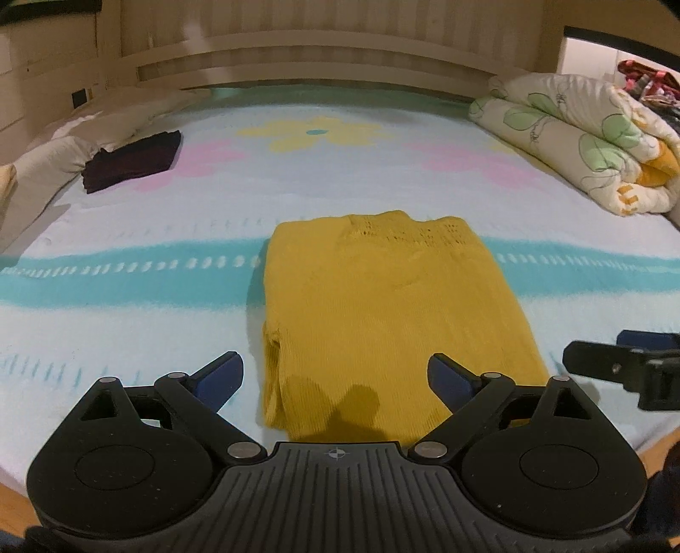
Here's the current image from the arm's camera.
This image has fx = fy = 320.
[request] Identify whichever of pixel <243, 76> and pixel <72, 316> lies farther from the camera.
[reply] Pixel <243, 76>
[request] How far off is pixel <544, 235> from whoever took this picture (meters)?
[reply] Approx. 0.365 meters
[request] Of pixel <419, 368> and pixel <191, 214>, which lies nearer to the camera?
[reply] Pixel <419, 368>
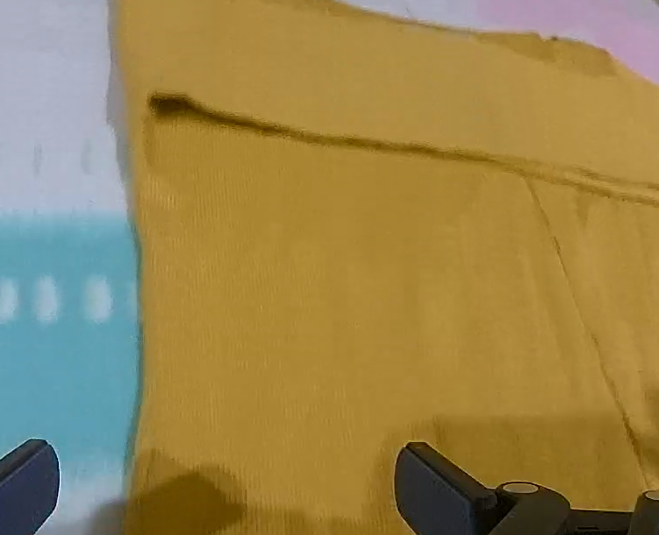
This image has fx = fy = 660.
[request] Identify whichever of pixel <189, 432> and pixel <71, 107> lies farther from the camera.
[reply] Pixel <71, 107>
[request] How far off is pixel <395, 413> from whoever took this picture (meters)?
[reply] Approx. 0.213 meters
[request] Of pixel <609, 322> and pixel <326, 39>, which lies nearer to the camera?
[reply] Pixel <609, 322>
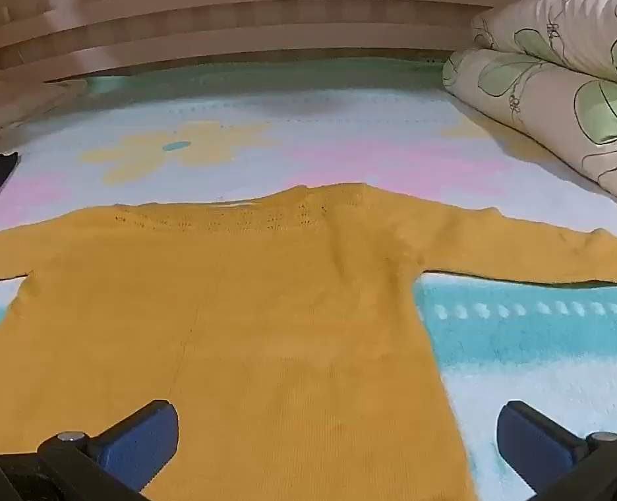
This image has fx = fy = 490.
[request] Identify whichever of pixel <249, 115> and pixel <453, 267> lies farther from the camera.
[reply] Pixel <249, 115>
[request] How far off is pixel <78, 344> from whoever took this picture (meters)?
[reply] Approx. 0.345 meters
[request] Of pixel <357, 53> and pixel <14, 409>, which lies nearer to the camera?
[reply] Pixel <14, 409>
